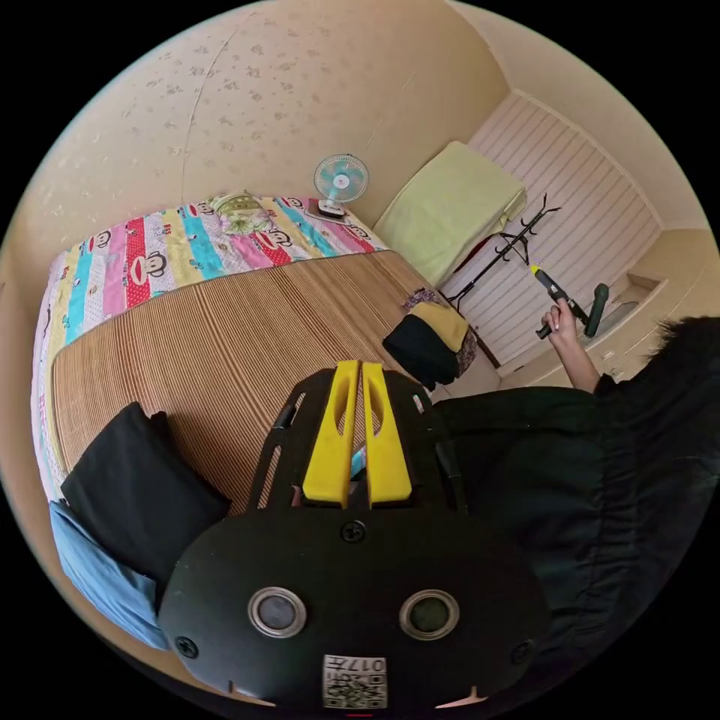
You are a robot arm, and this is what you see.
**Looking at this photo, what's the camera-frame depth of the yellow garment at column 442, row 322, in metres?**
Around 1.185 metres.

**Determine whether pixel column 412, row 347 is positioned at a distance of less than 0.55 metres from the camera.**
Nope.

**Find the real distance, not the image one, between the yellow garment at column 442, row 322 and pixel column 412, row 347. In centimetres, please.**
It's about 34.1 centimetres.

